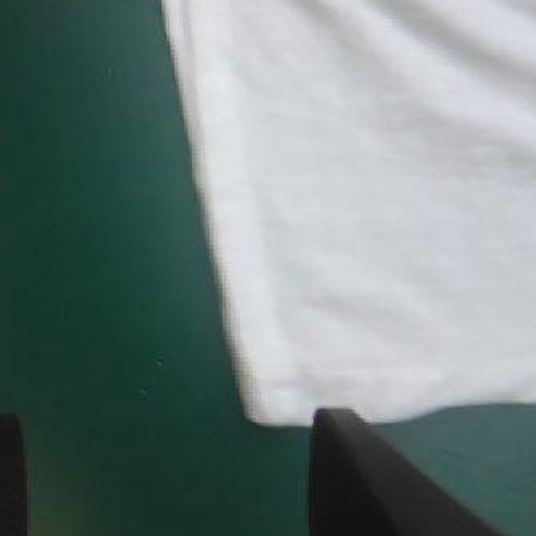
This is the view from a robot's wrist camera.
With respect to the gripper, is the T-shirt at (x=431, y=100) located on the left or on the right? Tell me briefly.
Hmm, right.
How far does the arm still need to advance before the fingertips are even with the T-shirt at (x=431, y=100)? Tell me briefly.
Estimated 23.5 centimeters.
